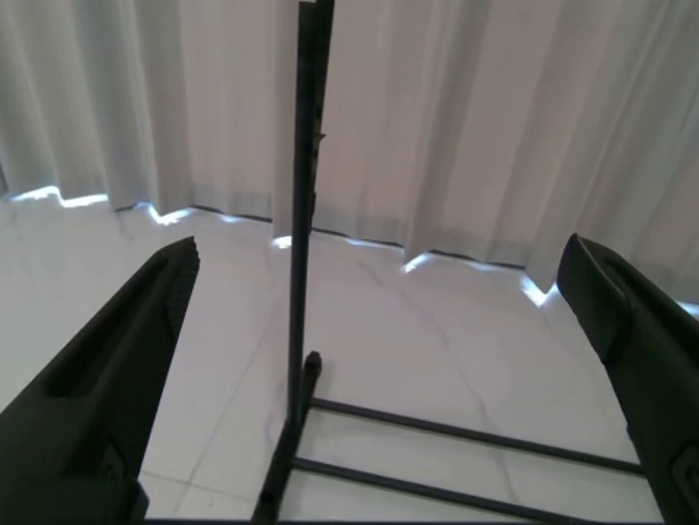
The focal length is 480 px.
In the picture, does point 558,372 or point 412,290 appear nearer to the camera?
point 558,372

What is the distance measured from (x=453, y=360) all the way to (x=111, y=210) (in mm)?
1164

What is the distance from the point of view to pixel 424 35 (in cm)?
116.6

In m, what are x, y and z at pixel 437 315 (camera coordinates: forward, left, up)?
(1.268, -0.238, -0.143)

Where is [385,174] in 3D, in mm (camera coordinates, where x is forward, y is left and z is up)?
(1395, -108, 259)

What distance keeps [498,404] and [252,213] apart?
945mm

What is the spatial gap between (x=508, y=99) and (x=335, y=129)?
0.469 m

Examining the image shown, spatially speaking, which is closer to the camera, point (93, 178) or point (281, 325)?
point (281, 325)

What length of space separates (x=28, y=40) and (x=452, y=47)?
1.150 meters

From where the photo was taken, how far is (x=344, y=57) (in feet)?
4.047

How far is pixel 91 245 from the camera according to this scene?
4.432ft

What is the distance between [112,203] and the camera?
59.11 inches

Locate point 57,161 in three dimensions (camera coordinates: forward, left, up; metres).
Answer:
(1.466, 0.919, 0.319)

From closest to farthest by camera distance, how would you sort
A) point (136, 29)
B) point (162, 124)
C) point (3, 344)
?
1. point (3, 344)
2. point (136, 29)
3. point (162, 124)

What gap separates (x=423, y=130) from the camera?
125.2cm

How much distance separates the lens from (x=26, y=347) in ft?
3.336

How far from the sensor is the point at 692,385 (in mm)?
144

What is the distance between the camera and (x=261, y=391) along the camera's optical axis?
99.2 centimetres

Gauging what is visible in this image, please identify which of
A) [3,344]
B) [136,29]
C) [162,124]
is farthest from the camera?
[162,124]

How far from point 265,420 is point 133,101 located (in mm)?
1022

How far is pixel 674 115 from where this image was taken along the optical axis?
111.0 cm

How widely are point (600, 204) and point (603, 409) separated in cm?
54.4

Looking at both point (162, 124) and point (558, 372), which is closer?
point (558, 372)
